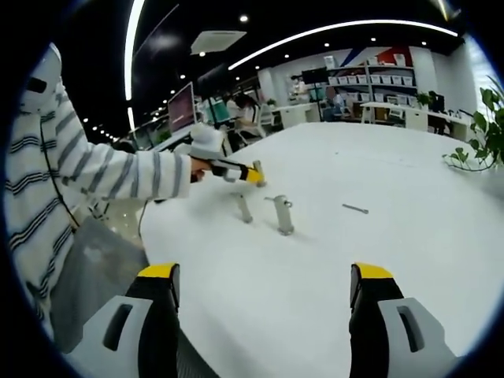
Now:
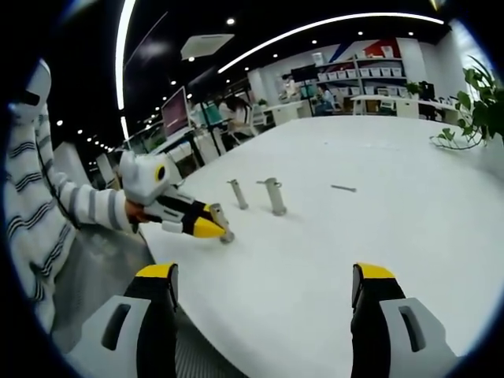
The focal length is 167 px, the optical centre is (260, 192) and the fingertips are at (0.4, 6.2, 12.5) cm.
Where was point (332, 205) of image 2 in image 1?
[341, 224]
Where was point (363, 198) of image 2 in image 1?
[373, 218]
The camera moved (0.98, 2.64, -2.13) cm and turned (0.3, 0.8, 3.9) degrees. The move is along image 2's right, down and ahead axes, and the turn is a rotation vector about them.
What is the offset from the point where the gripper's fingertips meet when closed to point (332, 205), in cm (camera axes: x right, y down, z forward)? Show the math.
Same point in image 1: (341, 224)
Lens distortion: too large to triangulate
Estimated depth ≈ 26.6 cm
Right of the camera ≈ 12.2 cm
Down from the camera ≈ 2.1 cm
From the fingertips = (right, down, depth) - fingertips = (12.2, 2.1, 26.6) - (0.4, 6.2, 12.5) = (11.8, -4.1, 14.1) cm
Between the fingers? no
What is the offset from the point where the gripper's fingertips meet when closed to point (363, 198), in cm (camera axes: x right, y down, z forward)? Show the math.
Same point in image 1: (373, 218)
Lens distortion: too large to triangulate
Estimated depth ≈ 25.2 cm
Right of the camera ≈ 18.0 cm
Down from the camera ≈ 1.0 cm
From the fingertips = (right, down, depth) - fingertips = (18.0, 1.0, 25.2) - (0.4, 6.2, 12.5) = (17.6, -5.2, 12.7) cm
Between the fingers? no
